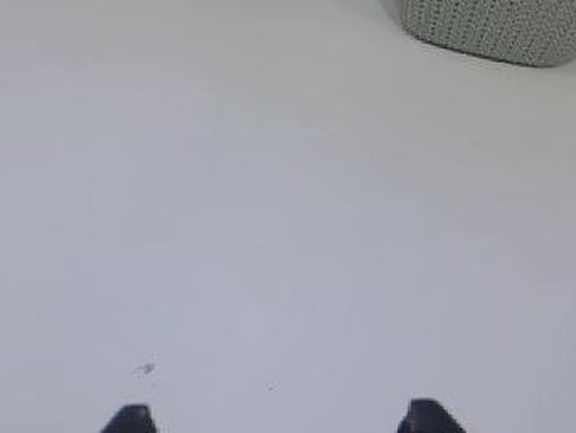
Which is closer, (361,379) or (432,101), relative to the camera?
(361,379)

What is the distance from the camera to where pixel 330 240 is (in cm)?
43.5

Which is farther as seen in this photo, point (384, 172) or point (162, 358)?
point (384, 172)

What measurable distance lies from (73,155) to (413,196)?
190 millimetres

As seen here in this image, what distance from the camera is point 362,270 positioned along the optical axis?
1.389ft

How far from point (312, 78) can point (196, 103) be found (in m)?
0.077

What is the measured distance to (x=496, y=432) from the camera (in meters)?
0.369

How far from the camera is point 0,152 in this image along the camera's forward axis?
1.488 feet

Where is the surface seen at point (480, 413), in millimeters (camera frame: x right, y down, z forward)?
(88, 90, 375)

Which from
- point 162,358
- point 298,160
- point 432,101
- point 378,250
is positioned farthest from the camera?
point 432,101

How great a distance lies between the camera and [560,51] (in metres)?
0.537

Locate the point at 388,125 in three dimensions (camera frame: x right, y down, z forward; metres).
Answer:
(0.060, -0.055, 0.499)

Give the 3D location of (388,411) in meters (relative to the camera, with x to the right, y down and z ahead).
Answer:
(0.045, 0.088, 0.370)

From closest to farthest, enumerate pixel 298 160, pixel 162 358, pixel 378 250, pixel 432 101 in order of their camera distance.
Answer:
pixel 162 358, pixel 378 250, pixel 298 160, pixel 432 101

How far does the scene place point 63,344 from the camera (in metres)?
0.378

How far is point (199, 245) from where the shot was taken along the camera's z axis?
1.389 ft

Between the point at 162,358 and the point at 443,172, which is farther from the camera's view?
the point at 443,172

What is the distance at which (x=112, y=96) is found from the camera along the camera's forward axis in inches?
19.38

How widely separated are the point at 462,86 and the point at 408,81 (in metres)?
0.035

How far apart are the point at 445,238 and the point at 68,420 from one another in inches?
8.46

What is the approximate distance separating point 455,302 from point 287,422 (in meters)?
0.111

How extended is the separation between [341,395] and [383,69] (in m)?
0.239

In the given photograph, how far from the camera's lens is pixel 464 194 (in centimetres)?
46.7
